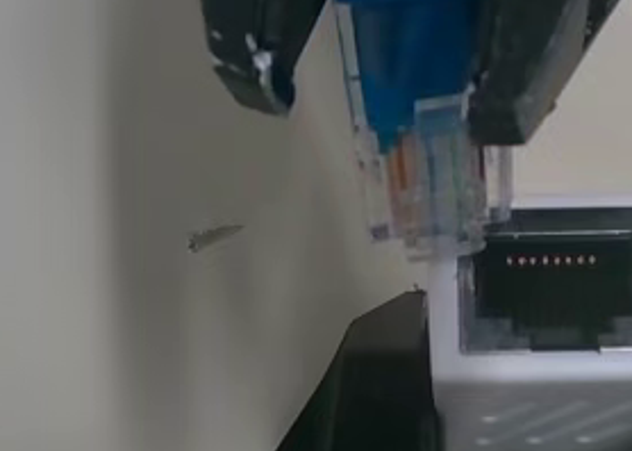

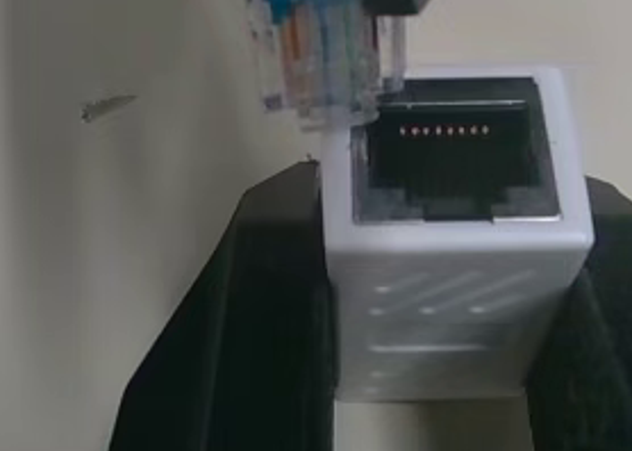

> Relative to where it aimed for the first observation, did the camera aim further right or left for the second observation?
Right
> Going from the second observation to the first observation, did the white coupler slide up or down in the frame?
Down
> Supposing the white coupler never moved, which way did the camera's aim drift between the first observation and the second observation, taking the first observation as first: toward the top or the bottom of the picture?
The bottom
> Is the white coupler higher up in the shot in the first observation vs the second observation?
No
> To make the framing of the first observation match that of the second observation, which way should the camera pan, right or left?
Right
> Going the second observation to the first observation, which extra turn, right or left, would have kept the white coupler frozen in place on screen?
Right
